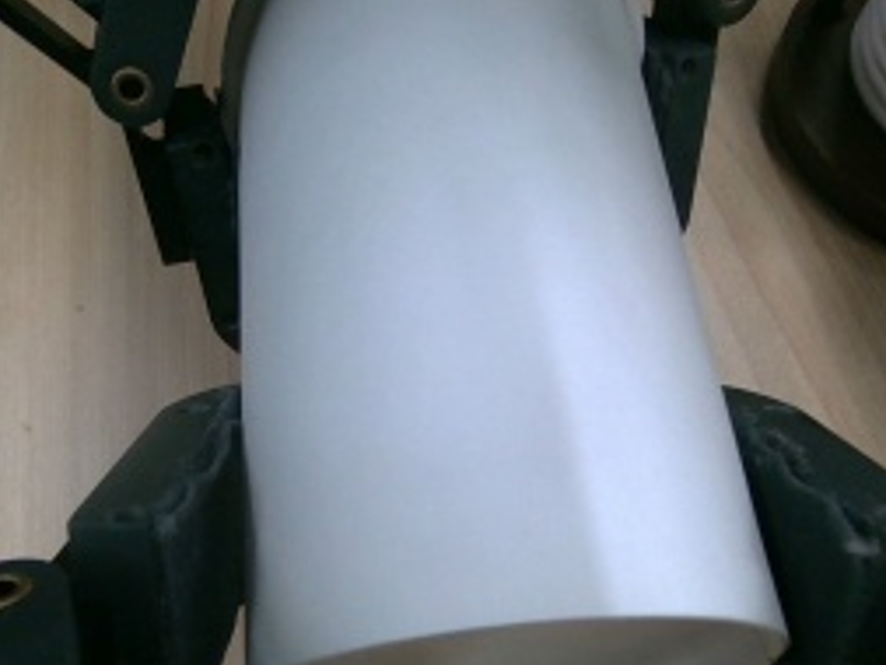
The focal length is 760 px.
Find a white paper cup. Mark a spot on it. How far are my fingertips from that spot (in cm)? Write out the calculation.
Where the fingertips would meet: at (471, 442), depth ≈ 11.2 cm
White paper cup: at (509, 582), depth ≈ 6.0 cm
Ahead = object depth − fingertip depth = 6.0 − 11.2 = -5.2 cm
Right of the fingertips ≈ -0.1 cm
Down from the fingertips ≈ 0.8 cm
Total distance = √(ahead² + right² + down²) = √((-5.2)² + (-0.1)² + 0.8²) = 5.3 cm
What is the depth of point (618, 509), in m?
0.063
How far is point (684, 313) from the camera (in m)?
0.077
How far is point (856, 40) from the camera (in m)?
0.189
